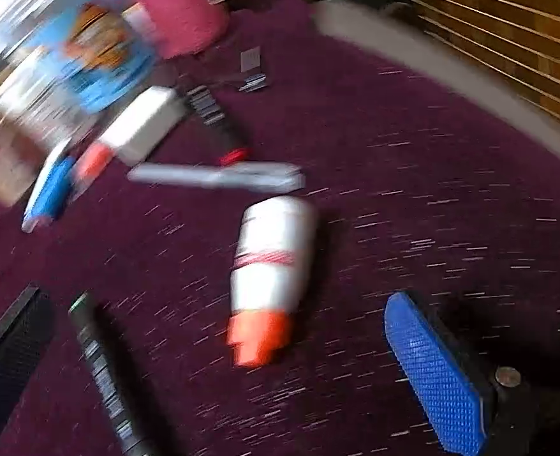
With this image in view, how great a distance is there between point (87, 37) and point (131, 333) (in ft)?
0.839

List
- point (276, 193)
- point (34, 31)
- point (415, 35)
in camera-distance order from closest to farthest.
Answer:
1. point (276, 193)
2. point (415, 35)
3. point (34, 31)

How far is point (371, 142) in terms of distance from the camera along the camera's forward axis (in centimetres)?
19.3

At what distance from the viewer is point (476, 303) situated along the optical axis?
135 millimetres

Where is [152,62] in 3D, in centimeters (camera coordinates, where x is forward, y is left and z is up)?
(34.0, 12.1, 15.9)

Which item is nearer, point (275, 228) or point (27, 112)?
point (275, 228)

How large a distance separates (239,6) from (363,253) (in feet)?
0.975

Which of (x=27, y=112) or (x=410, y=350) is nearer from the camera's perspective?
(x=410, y=350)

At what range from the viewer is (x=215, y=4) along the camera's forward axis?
1.163ft

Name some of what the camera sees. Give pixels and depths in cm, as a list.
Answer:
- marker (122, 407): 15.9 cm

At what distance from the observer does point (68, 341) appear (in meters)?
0.220

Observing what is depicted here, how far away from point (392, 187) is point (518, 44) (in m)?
0.790

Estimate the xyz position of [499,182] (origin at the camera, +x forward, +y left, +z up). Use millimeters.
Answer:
(137, -87, 15)

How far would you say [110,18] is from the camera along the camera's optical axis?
0.953ft

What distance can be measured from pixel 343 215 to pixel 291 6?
0.652 feet

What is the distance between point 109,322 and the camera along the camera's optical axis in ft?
0.699

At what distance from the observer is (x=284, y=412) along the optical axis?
14.7 cm

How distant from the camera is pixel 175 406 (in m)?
0.167
